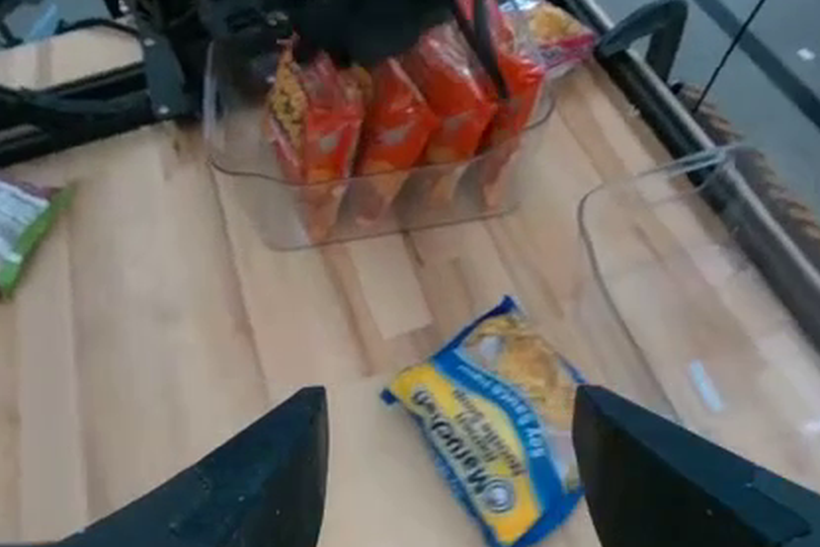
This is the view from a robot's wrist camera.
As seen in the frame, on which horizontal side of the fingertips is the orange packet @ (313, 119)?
left
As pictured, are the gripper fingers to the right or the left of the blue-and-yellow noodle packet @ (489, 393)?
left
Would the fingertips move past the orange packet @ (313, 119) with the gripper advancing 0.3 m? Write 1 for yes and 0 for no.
0
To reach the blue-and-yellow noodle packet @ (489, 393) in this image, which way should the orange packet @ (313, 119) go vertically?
down
